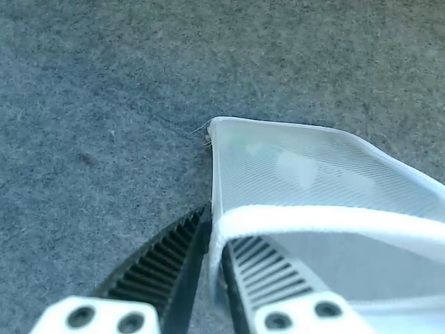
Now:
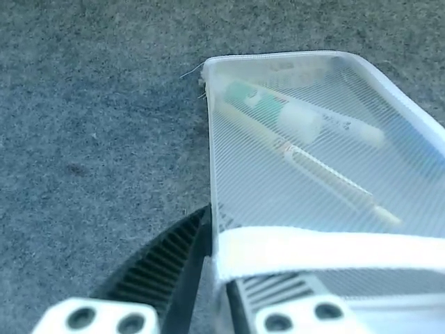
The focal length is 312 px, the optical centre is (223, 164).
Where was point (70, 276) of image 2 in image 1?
[54, 259]
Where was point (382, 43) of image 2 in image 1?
[382, 118]
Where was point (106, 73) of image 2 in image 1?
[137, 79]
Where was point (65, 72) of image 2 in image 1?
[99, 68]
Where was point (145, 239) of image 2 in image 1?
[137, 239]
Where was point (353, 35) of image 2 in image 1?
[359, 106]
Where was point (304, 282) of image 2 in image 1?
on the gripper
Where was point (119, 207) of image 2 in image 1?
[119, 204]
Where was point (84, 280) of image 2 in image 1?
[67, 266]
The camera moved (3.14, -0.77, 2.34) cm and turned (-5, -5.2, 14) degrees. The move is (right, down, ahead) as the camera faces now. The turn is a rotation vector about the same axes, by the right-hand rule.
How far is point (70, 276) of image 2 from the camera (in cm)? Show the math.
Same point in image 1: (54, 259)
Lens distortion: small
Without the rotation = (54, 259) rotated by (5, 5.2, -14) degrees = (115, 259)
Parallax in x = 115 - 70 = 45 px
Pixels from centre = 115 - 223 = -108 px
Depth = (focal length * move right - pixels from centre * move ahead) / parallax = (312 * 3.14 - (-108) * 2.34) / 45 = (979.68 - (-252.72)) / 45 = 1232.4 / 45 = 27.4 cm
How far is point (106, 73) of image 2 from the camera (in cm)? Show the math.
Same point in image 1: (137, 79)
Lens distortion: small
Without the rotation = (137, 79) rotated by (5, 5.2, -14) degrees = (144, 72)
Parallax in x = 144 - 106 = 38 px
Pixels from centre = 144 - 223 = -79 px
Depth = (focal length * move right - pixels from centre * move ahead) / parallax = (312 * 3.14 - (-79) * 2.34) / 38 = (979.68 - (-184.86)) / 38 = 1164.54 / 38 = 30.6 cm
